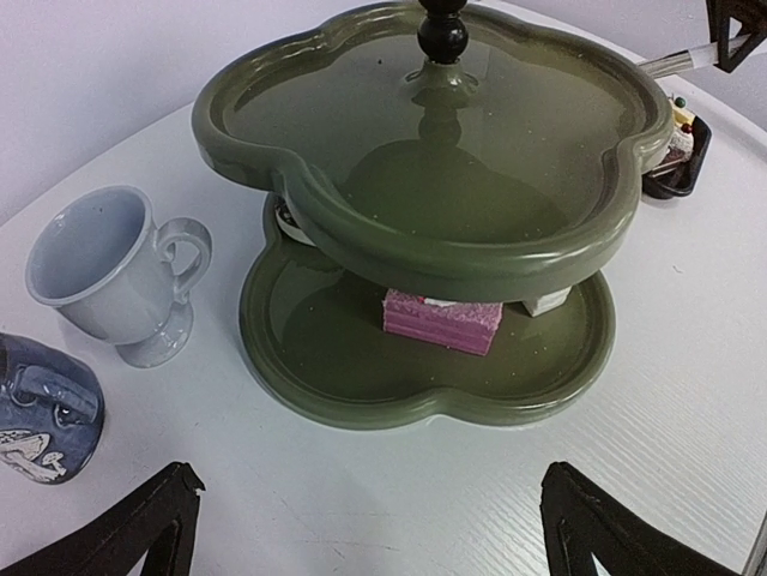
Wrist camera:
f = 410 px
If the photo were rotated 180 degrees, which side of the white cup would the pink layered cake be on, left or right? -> left
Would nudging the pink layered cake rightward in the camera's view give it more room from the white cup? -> yes
